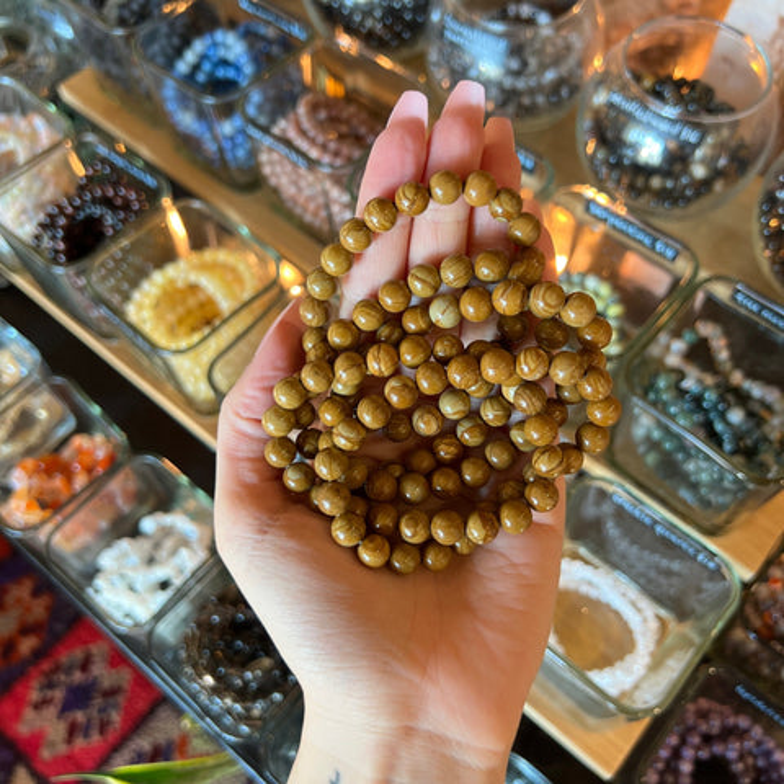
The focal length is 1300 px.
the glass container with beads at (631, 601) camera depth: 753 mm.
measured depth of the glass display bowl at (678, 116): 681 mm.
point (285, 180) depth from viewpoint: 772 mm.
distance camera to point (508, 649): 623 mm.
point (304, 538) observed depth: 613 mm.
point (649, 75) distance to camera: 715 mm.
